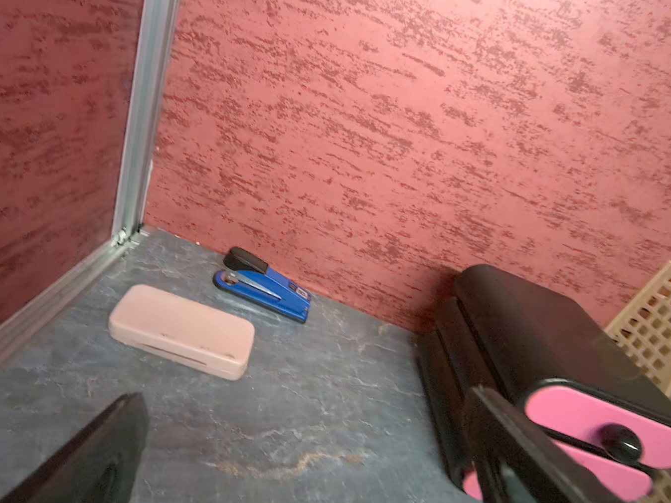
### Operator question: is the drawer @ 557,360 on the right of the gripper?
Yep

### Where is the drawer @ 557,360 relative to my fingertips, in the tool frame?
251 mm to the right / 183 mm down / 176 mm forward

